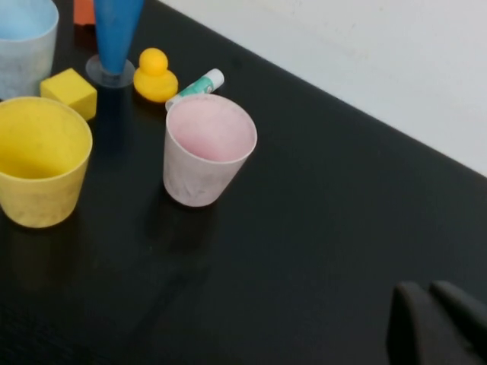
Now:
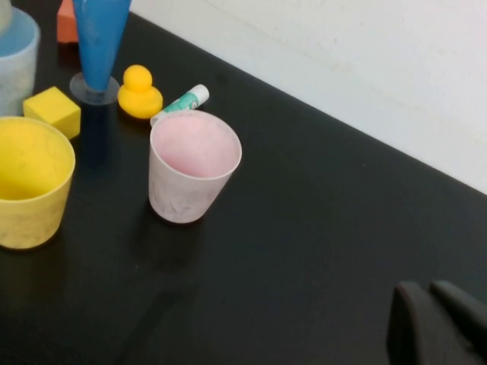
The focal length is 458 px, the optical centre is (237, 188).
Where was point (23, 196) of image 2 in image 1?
[40, 176]
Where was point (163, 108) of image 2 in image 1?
[178, 92]
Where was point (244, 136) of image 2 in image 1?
[259, 121]
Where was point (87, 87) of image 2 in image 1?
[103, 69]
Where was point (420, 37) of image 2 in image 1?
[440, 24]
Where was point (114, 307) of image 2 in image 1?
[128, 287]
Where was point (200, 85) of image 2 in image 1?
[215, 69]
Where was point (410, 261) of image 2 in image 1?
[423, 250]
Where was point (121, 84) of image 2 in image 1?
[137, 67]
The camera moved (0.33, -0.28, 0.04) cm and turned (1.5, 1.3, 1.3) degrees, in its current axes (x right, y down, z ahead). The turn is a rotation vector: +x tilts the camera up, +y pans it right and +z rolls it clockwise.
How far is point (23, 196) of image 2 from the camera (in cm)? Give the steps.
Same point in image 1: (40, 176)
Lens distortion: small
Corrected for the turn = (40, 176) rotated by (-1.5, -1.3, -1.3) degrees = (28, 193)
Disparity in x = 28 - 23 = 5 px, too small to triangulate
Estimated depth ≈ 42.6 cm
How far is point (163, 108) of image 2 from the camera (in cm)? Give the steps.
Same point in image 1: (178, 92)
Lens distortion: small
Corrected for the turn = (178, 92) rotated by (-1.5, -1.3, -1.3) degrees = (166, 106)
Disparity in x = 166 - 163 = 3 px, too small to triangulate
Estimated depth ≈ 56.1 cm
